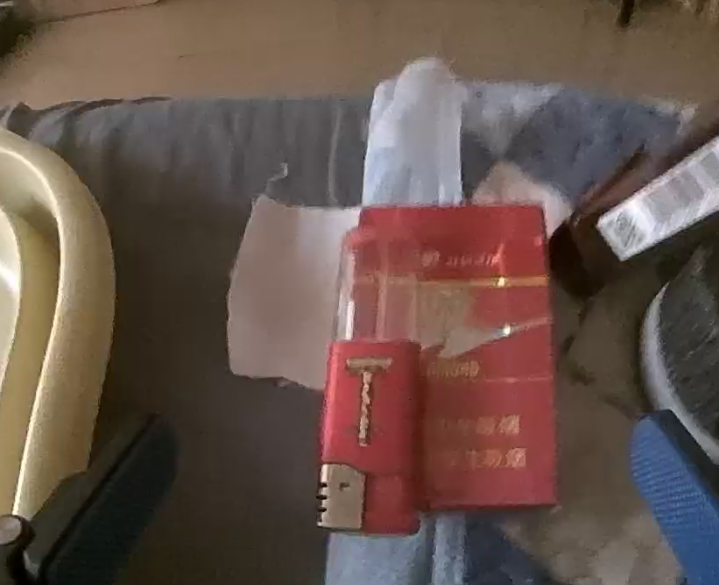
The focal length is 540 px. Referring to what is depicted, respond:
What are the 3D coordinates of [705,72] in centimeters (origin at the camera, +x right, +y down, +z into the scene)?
(96.7, -60.5, 117.1)

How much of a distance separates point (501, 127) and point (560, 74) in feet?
3.685

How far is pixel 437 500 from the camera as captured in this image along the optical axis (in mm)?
112

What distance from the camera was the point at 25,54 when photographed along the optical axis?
4.285 ft

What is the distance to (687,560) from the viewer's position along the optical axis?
0.240 feet

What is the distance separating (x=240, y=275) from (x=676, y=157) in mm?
136

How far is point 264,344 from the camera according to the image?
16.3 centimetres

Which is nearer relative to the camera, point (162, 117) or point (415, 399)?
point (415, 399)

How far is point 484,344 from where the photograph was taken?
12.7 cm

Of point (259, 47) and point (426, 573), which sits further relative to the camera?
point (259, 47)

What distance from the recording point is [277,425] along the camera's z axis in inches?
6.17

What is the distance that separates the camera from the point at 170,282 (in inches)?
7.01

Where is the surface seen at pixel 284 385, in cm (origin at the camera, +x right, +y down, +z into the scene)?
(-2.3, 2.9, 16.2)

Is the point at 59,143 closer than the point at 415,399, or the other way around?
the point at 415,399

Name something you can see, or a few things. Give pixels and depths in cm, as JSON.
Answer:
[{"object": "bigger red pack", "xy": [478, 352], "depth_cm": 12.6}, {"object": "small red box", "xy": [486, 401], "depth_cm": 12.0}]

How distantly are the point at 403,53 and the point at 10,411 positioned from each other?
4.070 ft

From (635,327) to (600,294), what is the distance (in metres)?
0.016

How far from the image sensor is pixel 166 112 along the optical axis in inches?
8.71
